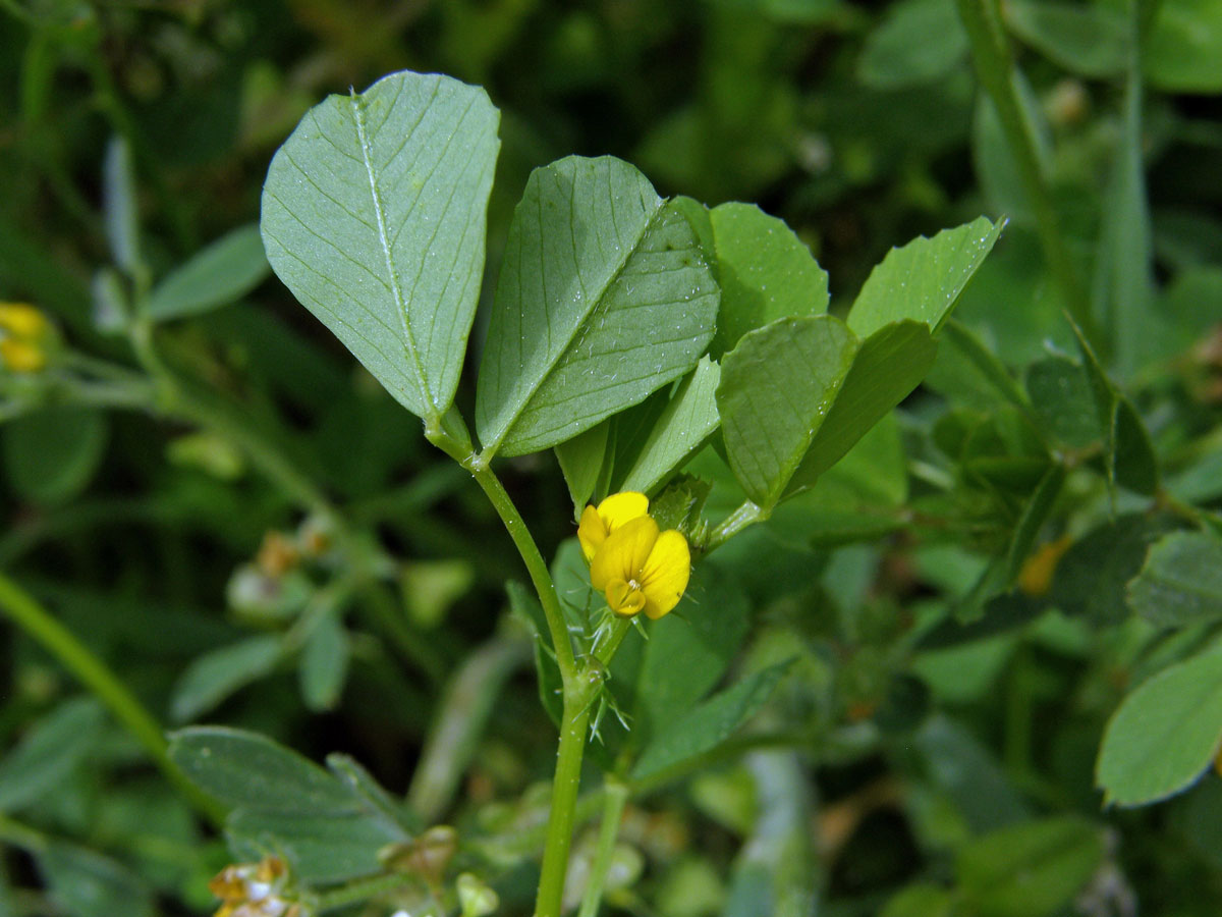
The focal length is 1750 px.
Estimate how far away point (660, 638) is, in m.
0.11
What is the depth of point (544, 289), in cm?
8.2
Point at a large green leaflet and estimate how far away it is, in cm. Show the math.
Location: (389, 226)
Opposite edges: (384, 77), (403, 405)
Size in the image = √((403 - 384)² + (405 - 77)²) = 329 px
Physical size ≈ 1.5 cm
Depth = focal length · physical size / size in the image = 1750 · 1.5 / 329 = 8.0 cm
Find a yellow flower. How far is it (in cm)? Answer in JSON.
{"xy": [642, 569], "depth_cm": 7.7}
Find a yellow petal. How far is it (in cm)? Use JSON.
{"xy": [665, 574], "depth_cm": 7.8}
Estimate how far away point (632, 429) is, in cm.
8.4
